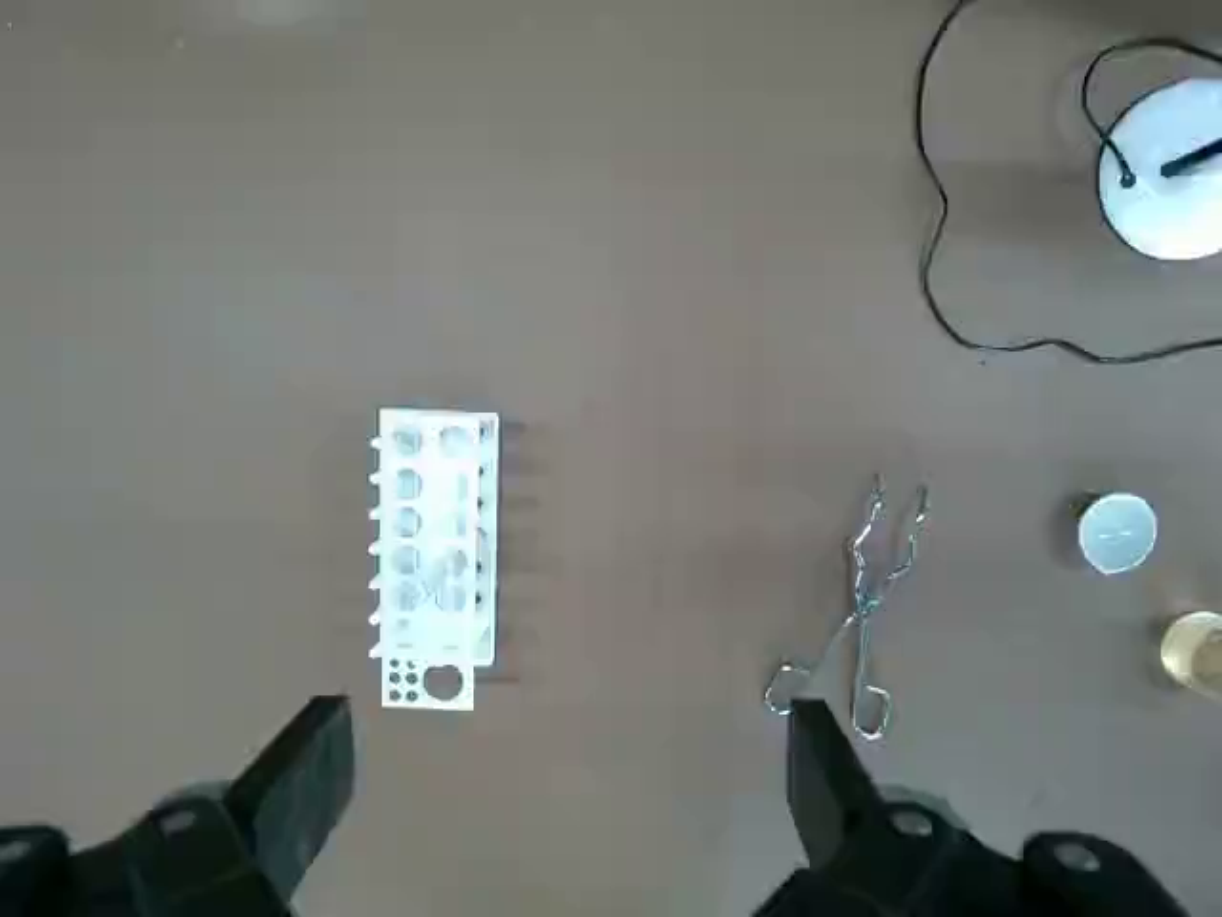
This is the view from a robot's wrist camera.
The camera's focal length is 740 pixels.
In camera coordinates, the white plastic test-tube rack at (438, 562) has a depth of 545 millimetres.
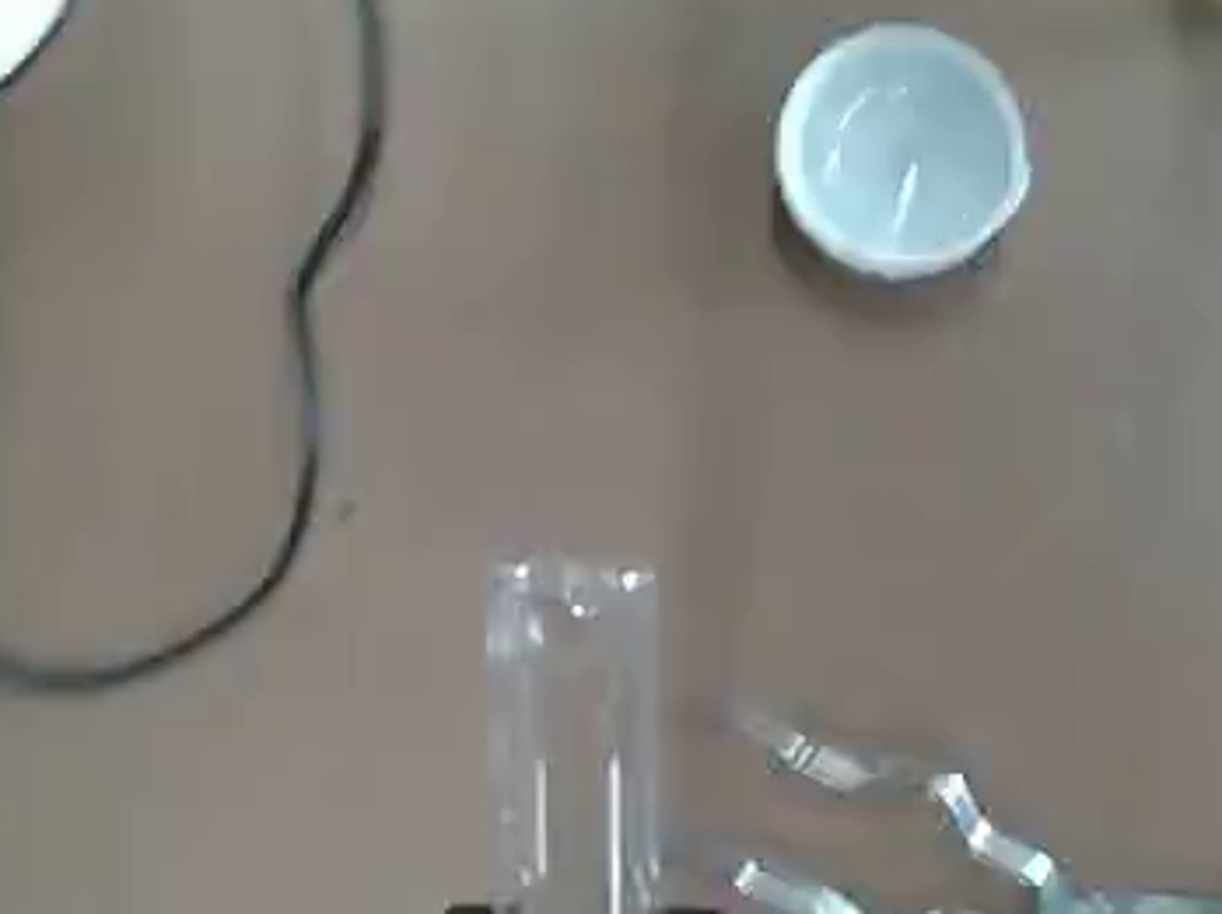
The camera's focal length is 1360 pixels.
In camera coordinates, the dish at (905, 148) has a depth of 370 millimetres.
